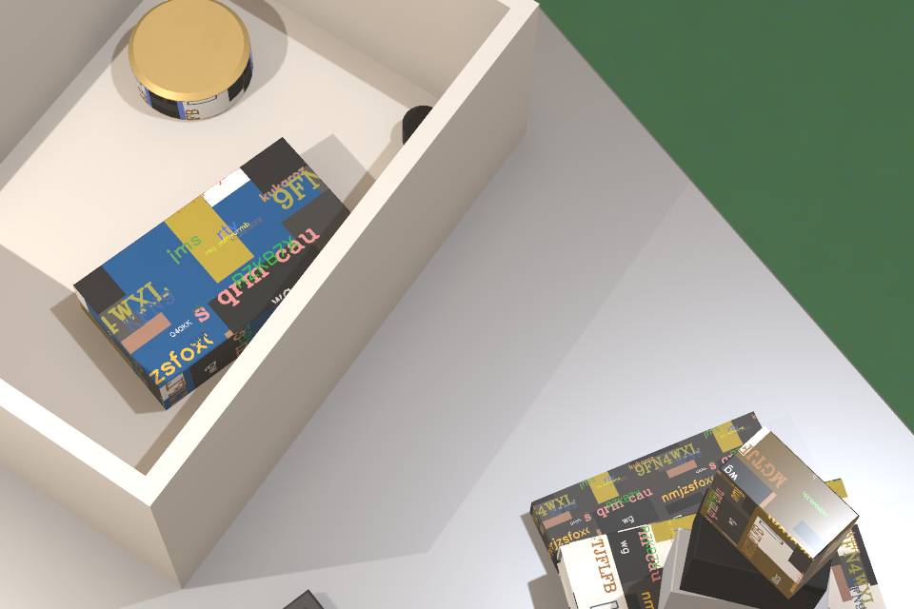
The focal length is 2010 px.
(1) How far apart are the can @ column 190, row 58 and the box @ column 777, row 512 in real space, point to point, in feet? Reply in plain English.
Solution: The direct distance between the can @ column 190, row 58 and the box @ column 777, row 512 works out to 1.9 feet.
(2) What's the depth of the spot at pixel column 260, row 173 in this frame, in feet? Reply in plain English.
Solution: In this image, the depth of the spot at pixel column 260, row 173 is roughly 4.4 feet.
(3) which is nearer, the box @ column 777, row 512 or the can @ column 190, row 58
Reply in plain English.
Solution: Depth-wise, of the box @ column 777, row 512 and the can @ column 190, row 58, the nearer is the box.
